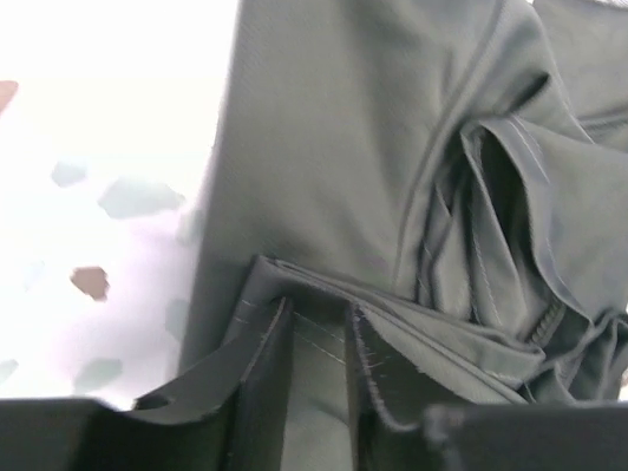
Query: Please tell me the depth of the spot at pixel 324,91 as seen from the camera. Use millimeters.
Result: 146mm.
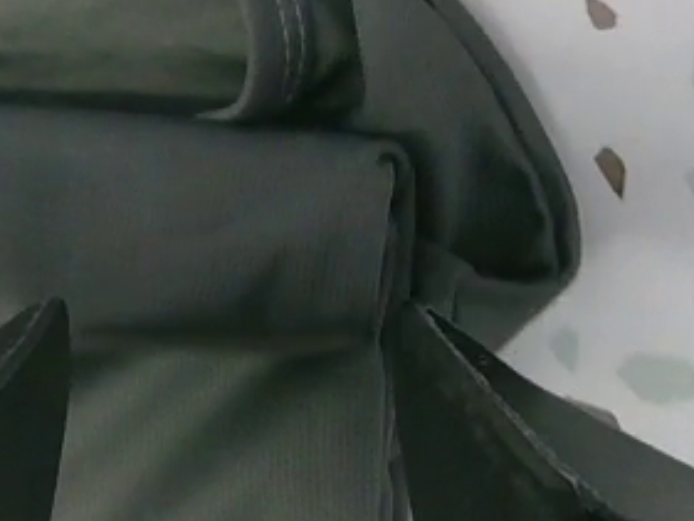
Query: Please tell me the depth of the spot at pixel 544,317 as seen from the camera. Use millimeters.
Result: 182mm.
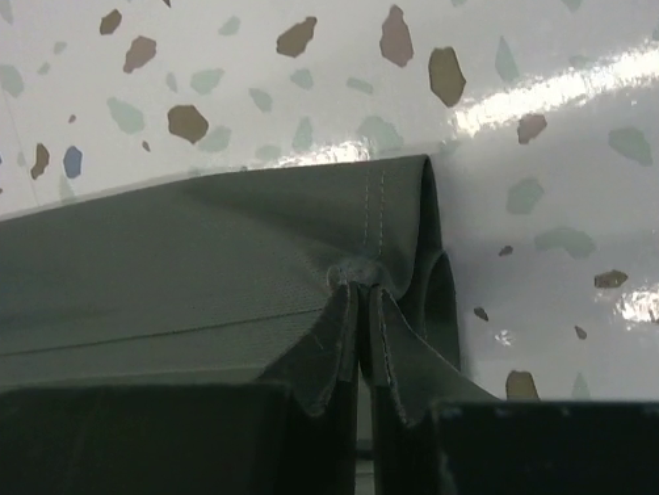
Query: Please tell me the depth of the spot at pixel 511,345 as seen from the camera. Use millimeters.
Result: 185mm.
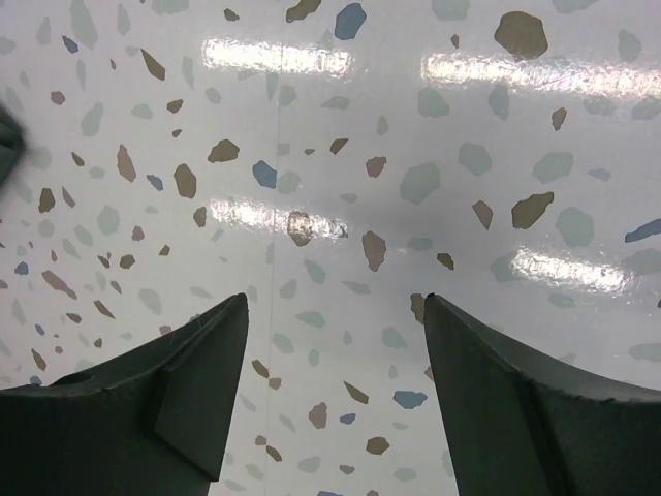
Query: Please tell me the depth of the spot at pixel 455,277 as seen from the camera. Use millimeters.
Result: 197mm.
